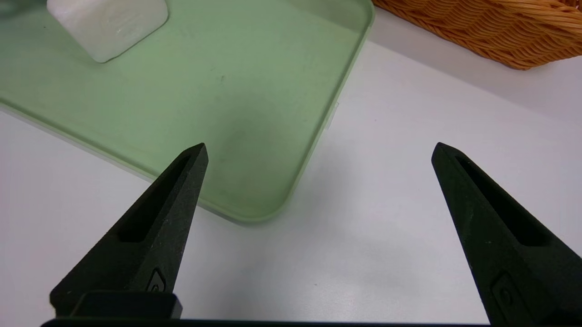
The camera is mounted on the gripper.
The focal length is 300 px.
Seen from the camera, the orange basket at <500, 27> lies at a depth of 261 mm.
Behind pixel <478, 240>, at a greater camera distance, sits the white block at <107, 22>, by 163 mm.
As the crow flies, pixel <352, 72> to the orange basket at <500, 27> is 134 mm.
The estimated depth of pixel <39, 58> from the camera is 276 mm.
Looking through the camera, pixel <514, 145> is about 279 mm away.
